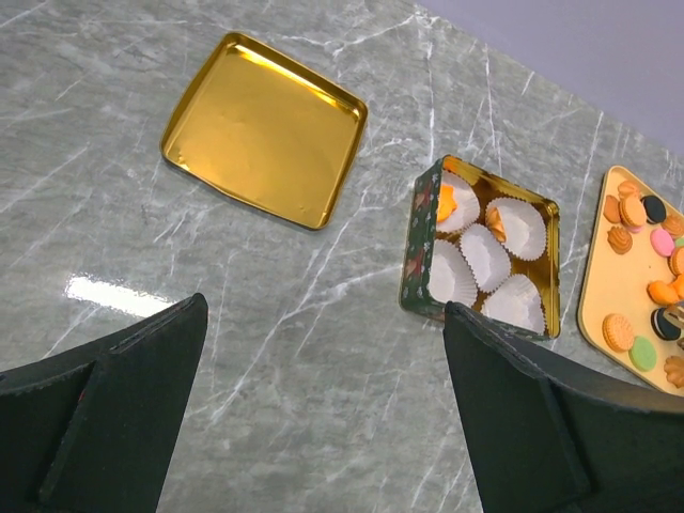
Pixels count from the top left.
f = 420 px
How far ahead along the tool axis is the yellow tray at x=262, y=128 from the TCP, in centimeters? Answer in JSON. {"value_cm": 30.0}
Do you need to move left to be aligned with the yellow tray at x=262, y=128? Answer in JSON. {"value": true}
